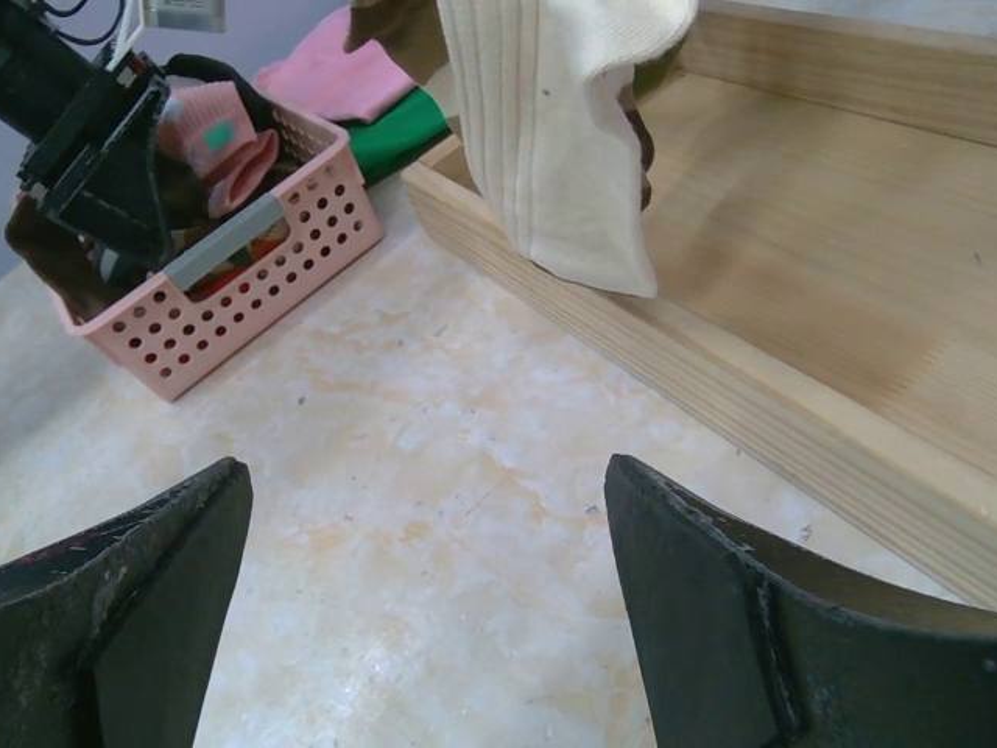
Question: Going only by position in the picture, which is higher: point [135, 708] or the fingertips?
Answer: In the picture, the fingertips appear higher than point [135, 708].

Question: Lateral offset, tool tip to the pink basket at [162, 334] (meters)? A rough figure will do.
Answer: About 0.17 meters left, I think.

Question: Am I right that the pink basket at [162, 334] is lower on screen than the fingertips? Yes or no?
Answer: No.

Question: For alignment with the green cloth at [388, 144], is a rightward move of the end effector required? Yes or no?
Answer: No

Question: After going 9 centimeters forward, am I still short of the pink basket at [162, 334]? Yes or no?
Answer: Yes

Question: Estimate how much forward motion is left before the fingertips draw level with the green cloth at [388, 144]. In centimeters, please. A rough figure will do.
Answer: Approx. 40 centimeters.

